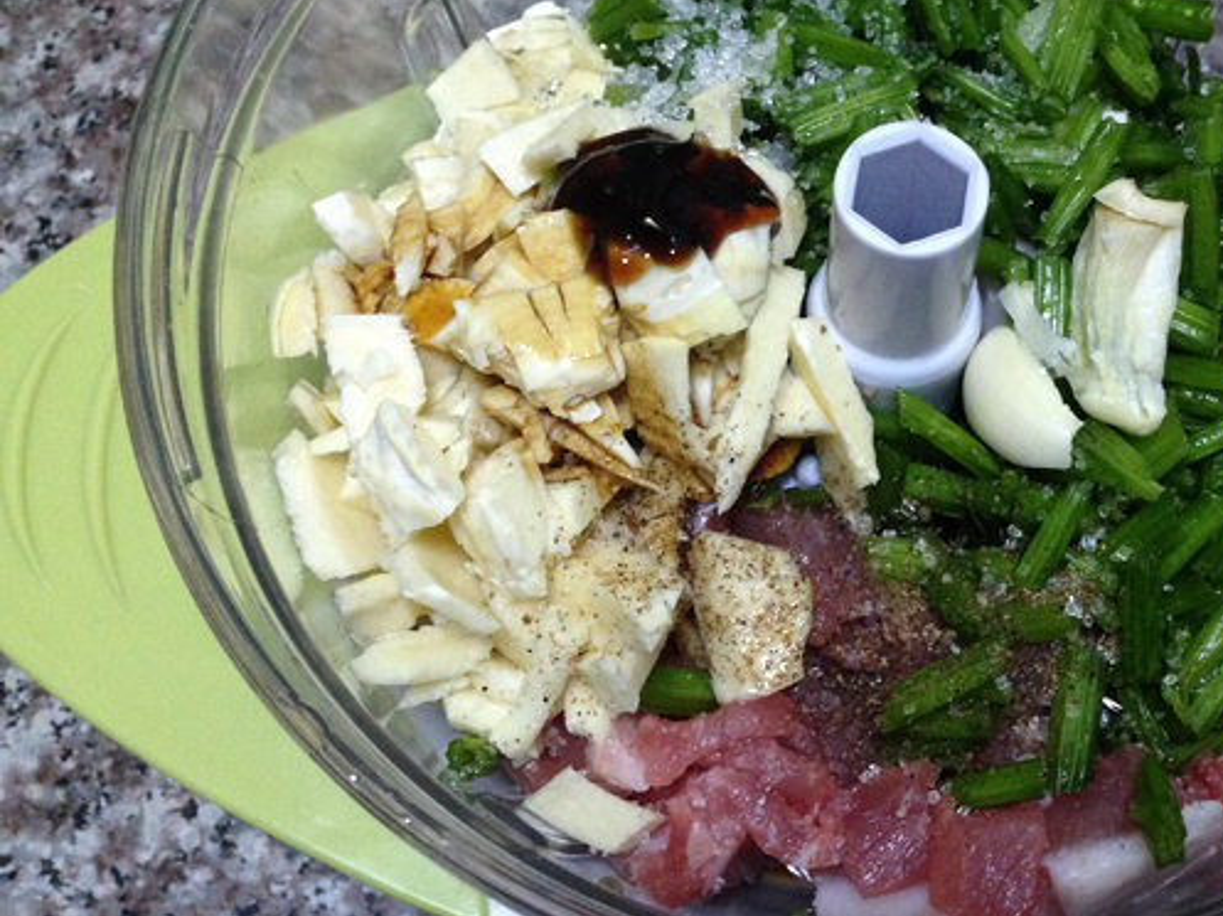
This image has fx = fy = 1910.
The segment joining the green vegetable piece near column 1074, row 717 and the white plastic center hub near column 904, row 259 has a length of 3 in.
